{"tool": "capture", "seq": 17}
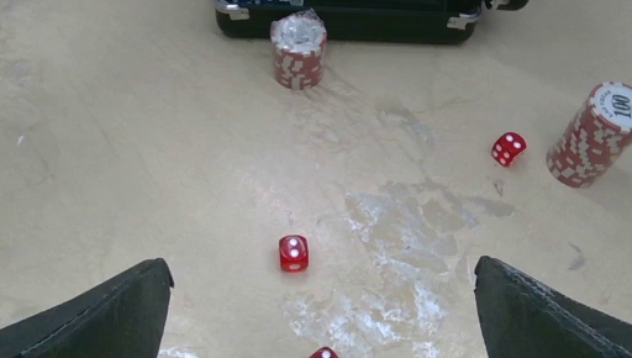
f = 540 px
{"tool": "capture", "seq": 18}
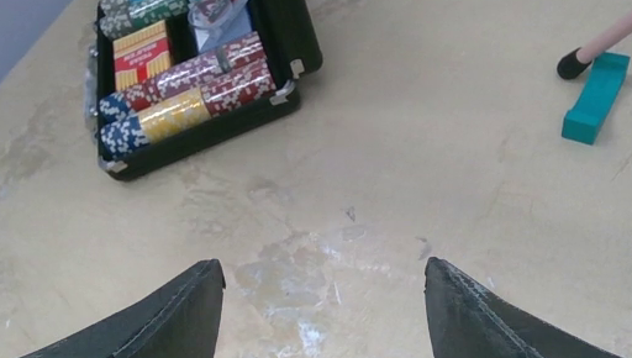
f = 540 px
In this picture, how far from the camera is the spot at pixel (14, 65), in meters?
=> 0.794 metres
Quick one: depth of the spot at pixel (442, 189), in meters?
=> 0.434 metres
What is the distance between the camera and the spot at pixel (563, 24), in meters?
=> 0.494 metres
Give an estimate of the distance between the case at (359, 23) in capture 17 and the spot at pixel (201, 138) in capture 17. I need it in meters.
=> 0.153 metres
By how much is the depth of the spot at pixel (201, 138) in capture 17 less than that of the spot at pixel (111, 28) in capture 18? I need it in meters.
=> 0.253 metres
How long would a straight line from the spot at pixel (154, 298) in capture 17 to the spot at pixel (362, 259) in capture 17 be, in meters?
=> 0.221 metres
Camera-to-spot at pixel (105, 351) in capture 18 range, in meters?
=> 0.082 metres
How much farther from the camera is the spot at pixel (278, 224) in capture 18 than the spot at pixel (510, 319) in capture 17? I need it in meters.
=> 0.343 metres
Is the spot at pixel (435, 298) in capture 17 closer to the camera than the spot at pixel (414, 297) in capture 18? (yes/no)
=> yes
